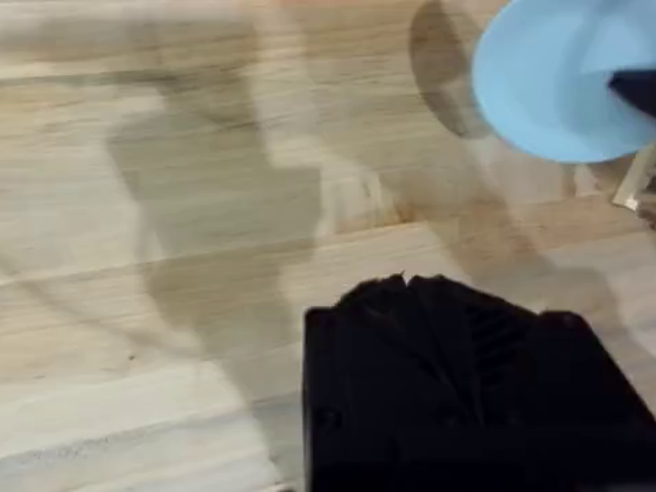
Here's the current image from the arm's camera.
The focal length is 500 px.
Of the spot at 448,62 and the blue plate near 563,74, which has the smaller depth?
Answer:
blue plate near 563,74
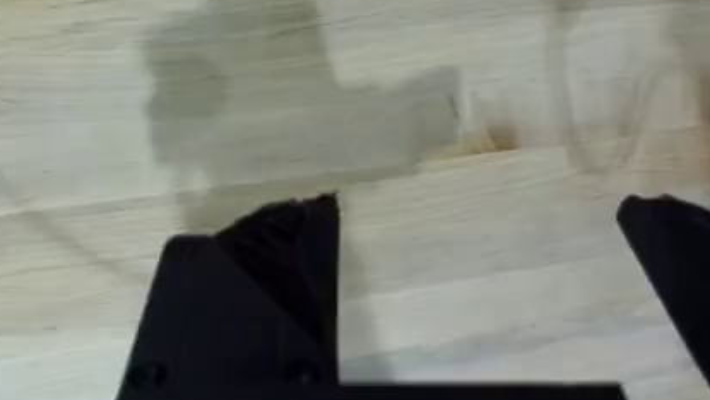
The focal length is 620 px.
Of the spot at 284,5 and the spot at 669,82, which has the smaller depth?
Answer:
spot at 284,5
